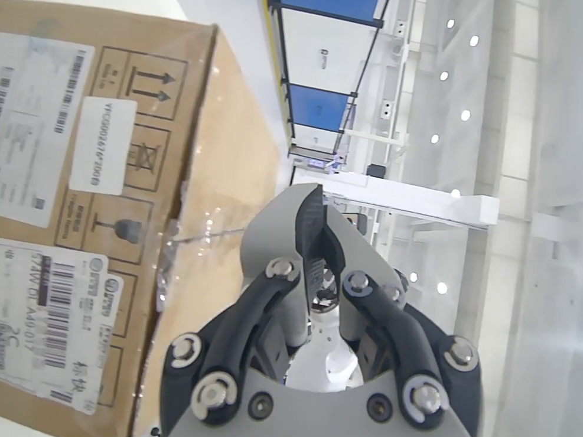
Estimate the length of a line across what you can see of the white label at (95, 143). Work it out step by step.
True span: about 2.4 cm
Endpoints: (75, 140), (128, 149)
Span in the image = sqrt((128 - 75)^2 + (149 - 140)^2) = 54 px
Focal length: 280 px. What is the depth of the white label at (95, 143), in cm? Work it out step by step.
Depth = focal length * true span / span in the image = 280 * 2.4 / 54 = 12.4 cm
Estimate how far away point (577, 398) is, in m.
2.905
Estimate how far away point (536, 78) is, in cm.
428.0
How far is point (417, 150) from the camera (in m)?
5.644
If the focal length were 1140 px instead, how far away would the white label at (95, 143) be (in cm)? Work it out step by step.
Depth = focal length * true span / span in the image = 1140 * 2.4 / 54 = 50.7 cm
